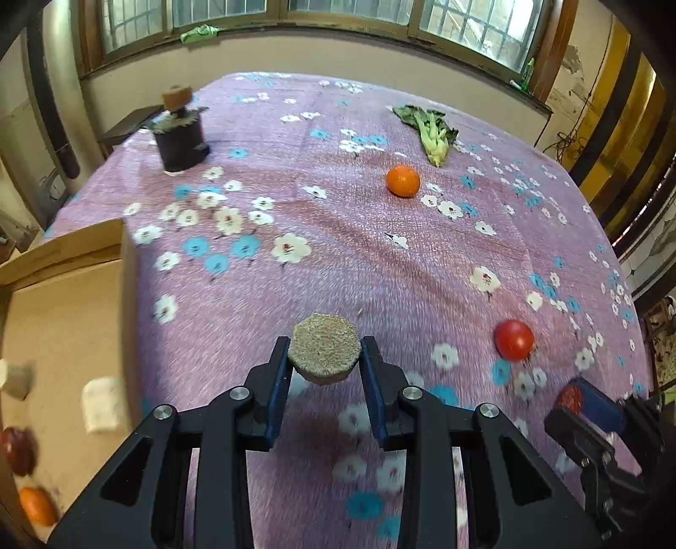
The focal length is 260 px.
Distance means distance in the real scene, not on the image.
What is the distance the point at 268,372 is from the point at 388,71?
4.073ft

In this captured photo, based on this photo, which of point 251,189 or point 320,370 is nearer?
point 320,370

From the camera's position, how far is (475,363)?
15.5cm

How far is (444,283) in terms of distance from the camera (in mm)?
183

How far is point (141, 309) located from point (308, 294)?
0.403 feet

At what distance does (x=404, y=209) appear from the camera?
226 millimetres

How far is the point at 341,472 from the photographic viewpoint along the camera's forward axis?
11.4 cm

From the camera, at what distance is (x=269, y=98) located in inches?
14.29

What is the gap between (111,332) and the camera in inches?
5.31

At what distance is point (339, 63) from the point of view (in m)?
0.860

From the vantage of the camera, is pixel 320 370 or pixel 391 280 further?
pixel 391 280

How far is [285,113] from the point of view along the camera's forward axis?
1.073 feet

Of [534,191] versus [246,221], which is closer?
[246,221]

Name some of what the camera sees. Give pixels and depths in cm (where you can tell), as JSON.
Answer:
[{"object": "cork stopper", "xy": [177, 97], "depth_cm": 18.4}, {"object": "green leafy vegetable", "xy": [429, 131], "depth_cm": 30.8}, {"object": "orange fruit", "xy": [38, 505]}, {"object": "round tan sesame cake", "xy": [325, 354], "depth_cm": 10.2}, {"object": "cardboard box", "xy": [63, 296]}, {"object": "apple", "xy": [17, 449]}]

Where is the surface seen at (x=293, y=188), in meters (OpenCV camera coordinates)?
(-0.028, -0.079, 0.222)

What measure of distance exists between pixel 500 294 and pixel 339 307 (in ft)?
0.441

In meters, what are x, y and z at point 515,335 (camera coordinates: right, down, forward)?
(0.132, 0.040, 0.141)

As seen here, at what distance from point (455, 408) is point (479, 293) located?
0.141m
